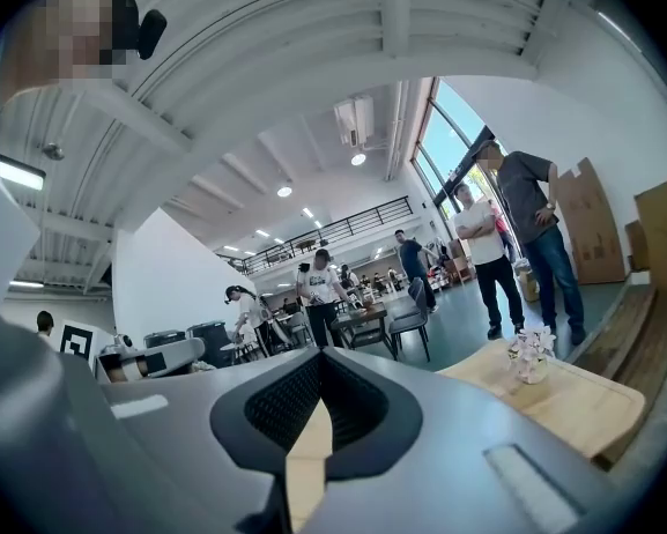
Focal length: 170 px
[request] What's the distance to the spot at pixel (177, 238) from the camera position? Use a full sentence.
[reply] The camera depth at the spot at pixel (177, 238) is 9.3 feet.
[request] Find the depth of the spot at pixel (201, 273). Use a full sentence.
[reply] The camera's distance to the spot at pixel (201, 273) comes out to 10.7 feet.
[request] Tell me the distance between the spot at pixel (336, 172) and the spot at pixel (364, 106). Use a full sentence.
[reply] Measured in 3D, the distance from the spot at pixel (336, 172) to the spot at pixel (364, 106) is 10.6 feet.
